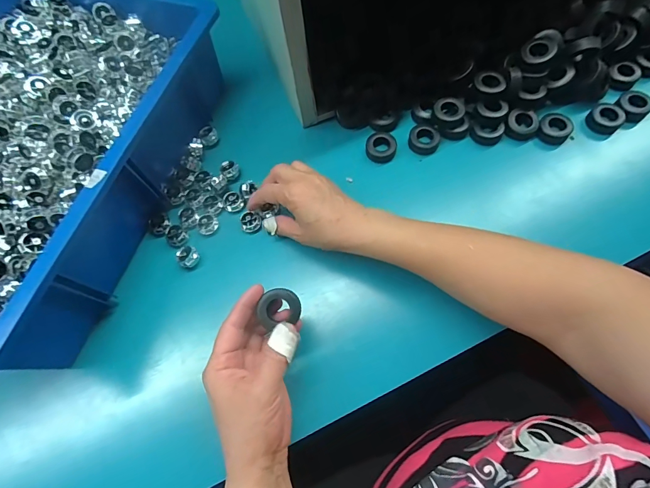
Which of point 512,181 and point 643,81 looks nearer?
point 512,181

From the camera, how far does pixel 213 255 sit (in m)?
0.426

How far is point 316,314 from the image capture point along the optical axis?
38.6 centimetres

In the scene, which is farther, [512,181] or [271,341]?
[512,181]

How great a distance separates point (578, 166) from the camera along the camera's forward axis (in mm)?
450

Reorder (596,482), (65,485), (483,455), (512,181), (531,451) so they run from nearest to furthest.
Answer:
1. (596,482)
2. (531,451)
3. (483,455)
4. (65,485)
5. (512,181)

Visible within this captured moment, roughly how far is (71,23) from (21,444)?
0.493 m

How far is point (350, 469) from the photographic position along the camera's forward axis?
0.553 meters

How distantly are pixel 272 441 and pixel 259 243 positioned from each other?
0.215 meters

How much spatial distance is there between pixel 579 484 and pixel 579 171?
37.9cm

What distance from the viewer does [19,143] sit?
358 millimetres

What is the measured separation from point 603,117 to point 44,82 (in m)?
0.673

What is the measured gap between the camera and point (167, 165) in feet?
1.474

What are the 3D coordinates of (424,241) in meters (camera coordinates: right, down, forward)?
(0.091, -0.003, 0.329)

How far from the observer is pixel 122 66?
42.8 cm

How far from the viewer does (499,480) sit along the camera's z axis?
9.62 inches

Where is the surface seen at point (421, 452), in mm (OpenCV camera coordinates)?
(99, 215, 371)

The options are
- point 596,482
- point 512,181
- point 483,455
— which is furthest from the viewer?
point 512,181

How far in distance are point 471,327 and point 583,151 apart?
0.984ft

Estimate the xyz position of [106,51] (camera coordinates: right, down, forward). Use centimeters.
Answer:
(-27.1, -23.8, 44.5)

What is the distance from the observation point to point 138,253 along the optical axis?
42.4 centimetres

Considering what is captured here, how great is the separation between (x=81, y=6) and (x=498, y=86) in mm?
572

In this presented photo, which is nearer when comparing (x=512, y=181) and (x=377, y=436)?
(x=512, y=181)
